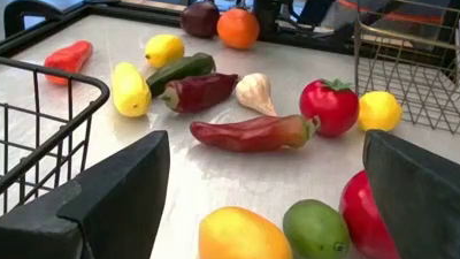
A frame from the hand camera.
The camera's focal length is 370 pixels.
(1) To line the orange fruit at x=237, y=28 up horizontally with the red tomato at x=329, y=101 in the image, which way should it not slide, left or right?
Solution: left
(2) Measured horizontally, which is nearer the left border of the photo: the red tomato at x=329, y=101 or the orange fruit at x=237, y=28?
Solution: the orange fruit
(3) If the only one of the red tomato at x=329, y=101 and the orange fruit at x=237, y=28 left unmoved is the one nearest the lens, is the orange fruit at x=237, y=28 left unmoved?
Solution: no
(4) Suppose the image is mirrored top-to-bottom; is the red tomato at x=329, y=101 then positioned higher in it than the orange fruit at x=237, y=28?
Solution: yes
(5) If detections are sorted by top-left-origin y in descending order, which comes first, the red tomato at x=329, y=101 or the orange fruit at x=237, y=28?
Solution: the red tomato
